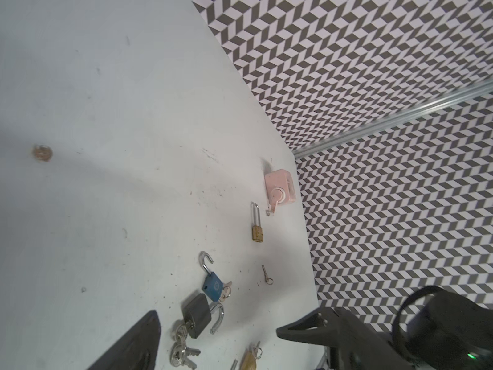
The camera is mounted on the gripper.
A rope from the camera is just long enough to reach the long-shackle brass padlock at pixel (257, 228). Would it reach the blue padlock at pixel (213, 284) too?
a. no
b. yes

b

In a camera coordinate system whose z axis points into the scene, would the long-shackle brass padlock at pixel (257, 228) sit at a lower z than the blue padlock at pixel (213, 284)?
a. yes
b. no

b

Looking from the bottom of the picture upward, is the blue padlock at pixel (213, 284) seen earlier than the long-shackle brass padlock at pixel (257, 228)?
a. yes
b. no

a

